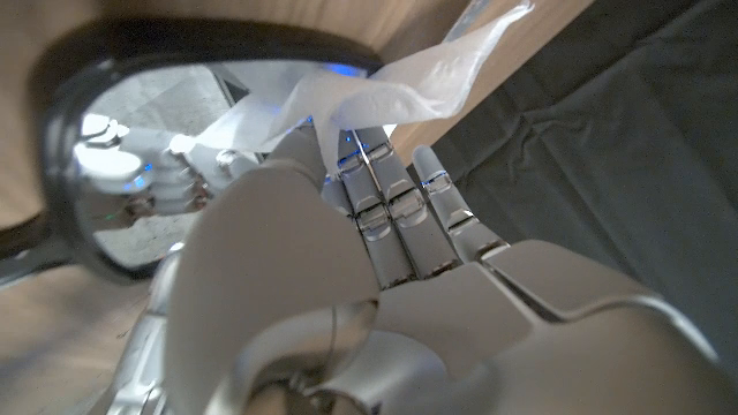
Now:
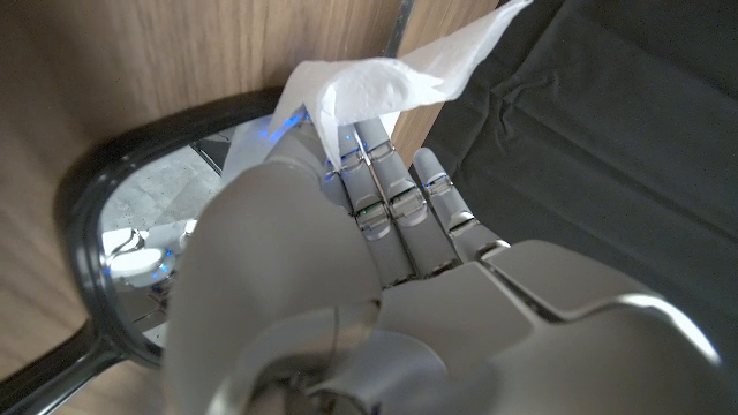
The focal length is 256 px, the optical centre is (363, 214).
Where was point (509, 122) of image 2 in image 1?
[528, 152]
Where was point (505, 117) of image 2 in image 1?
[527, 145]
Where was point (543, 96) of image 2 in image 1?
[570, 139]
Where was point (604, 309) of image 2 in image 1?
on the gripper
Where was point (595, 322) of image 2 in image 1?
on the gripper
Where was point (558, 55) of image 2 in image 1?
[599, 105]
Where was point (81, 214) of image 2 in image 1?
moved
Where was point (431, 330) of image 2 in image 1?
on the gripper
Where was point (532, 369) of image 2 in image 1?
on the gripper
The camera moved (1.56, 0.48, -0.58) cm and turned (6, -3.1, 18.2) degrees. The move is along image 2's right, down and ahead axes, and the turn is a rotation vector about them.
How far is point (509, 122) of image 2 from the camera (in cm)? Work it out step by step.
In image 1: (528, 152)
Lens distortion: small, but non-square pixels can throw off triangulation
Depth ≈ 39.8 cm
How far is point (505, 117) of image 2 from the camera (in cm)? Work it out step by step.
In image 1: (527, 145)
Lens distortion: small, but non-square pixels can throw off triangulation
Depth ≈ 39.7 cm
